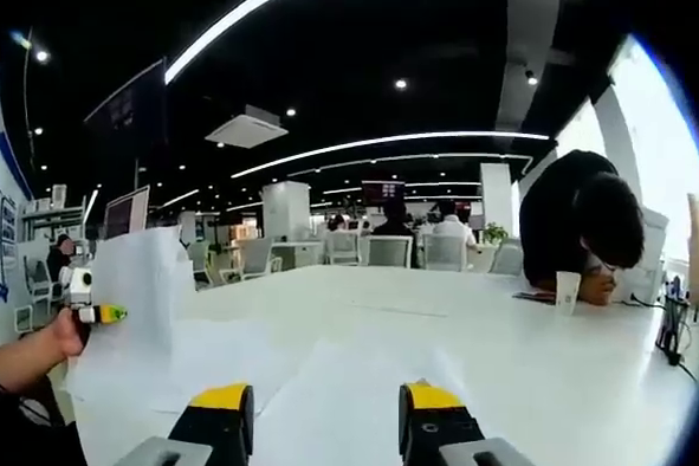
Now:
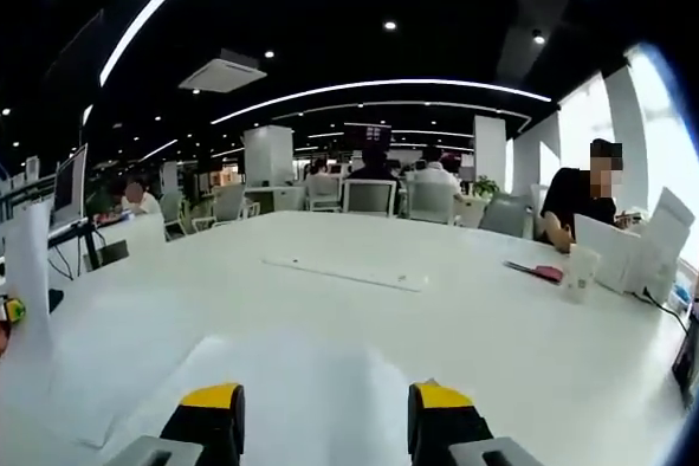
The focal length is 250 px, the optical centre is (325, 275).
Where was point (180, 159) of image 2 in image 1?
[199, 209]
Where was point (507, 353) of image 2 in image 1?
[506, 343]
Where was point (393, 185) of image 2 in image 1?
[409, 240]
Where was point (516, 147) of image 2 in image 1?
[520, 189]
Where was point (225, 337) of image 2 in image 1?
[312, 344]
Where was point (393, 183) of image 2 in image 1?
[409, 238]
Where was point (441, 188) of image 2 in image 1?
[455, 240]
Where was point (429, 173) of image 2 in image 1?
[445, 226]
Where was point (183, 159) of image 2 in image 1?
[202, 209]
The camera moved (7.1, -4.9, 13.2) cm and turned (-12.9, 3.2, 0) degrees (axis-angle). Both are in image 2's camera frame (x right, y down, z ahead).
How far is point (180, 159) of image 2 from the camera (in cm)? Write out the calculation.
Same point in image 1: (199, 209)
Lens distortion: too large to triangulate
Depth ~ 486.0 cm
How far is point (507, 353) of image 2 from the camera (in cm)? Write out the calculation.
Same point in image 1: (506, 343)
Lens distortion: too large to triangulate
Depth ~ 20.6 cm
